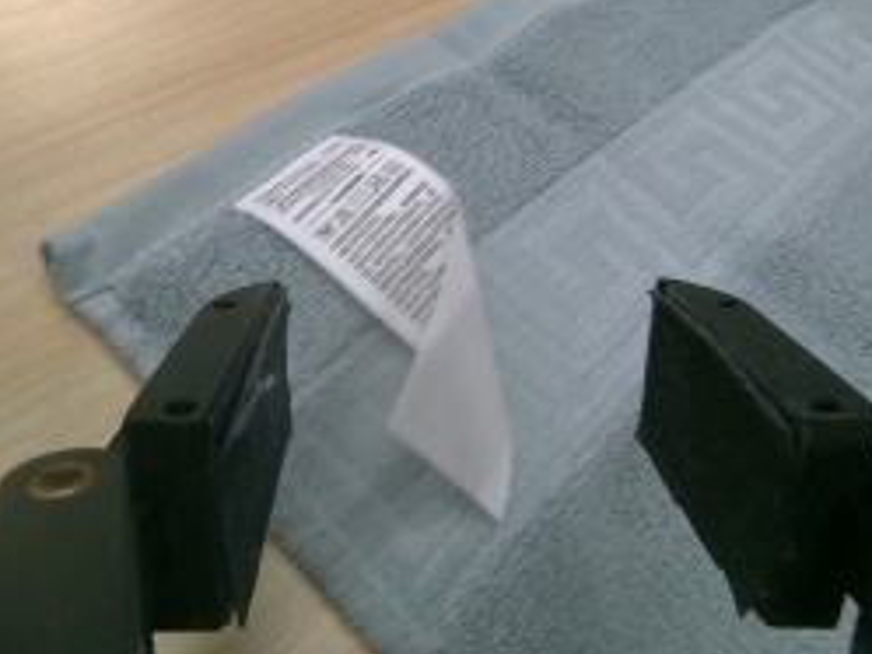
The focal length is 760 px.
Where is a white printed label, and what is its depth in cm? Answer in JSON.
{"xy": [362, 208], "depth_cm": 16.4}
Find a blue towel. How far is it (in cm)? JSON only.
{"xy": [779, 106], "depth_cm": 22.1}
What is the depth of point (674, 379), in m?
0.093
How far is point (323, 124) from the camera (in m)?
0.182
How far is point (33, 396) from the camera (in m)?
0.136
